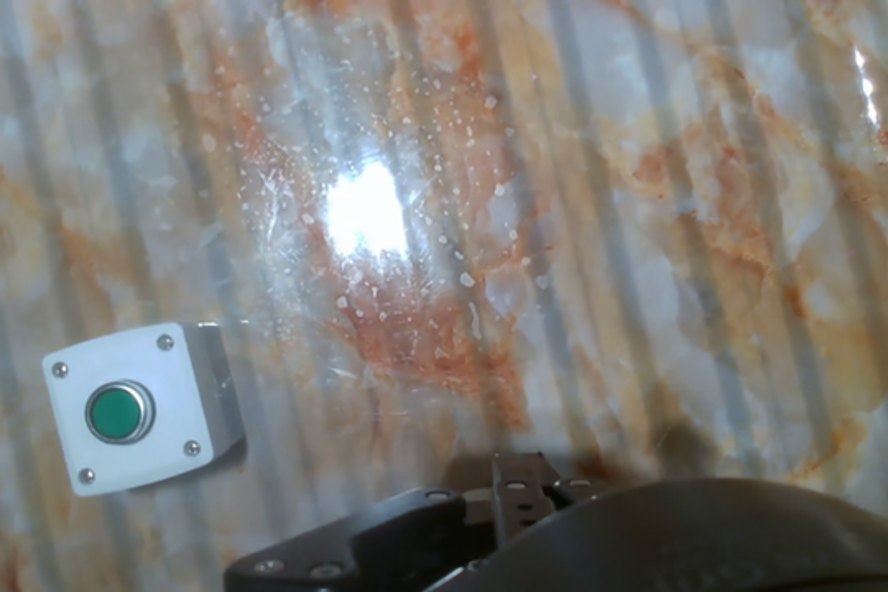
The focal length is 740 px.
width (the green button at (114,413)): 0.9 in
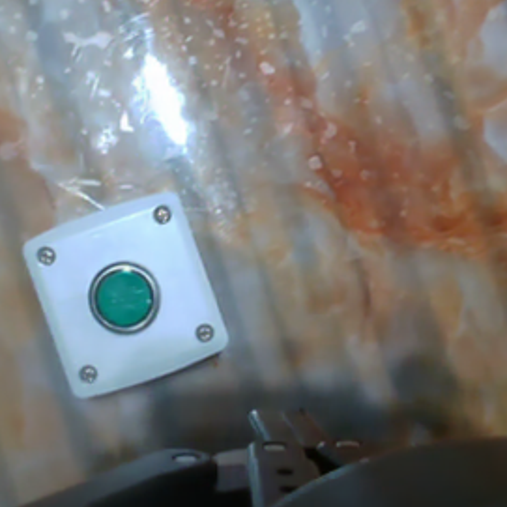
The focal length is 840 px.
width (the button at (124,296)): 1.1 in
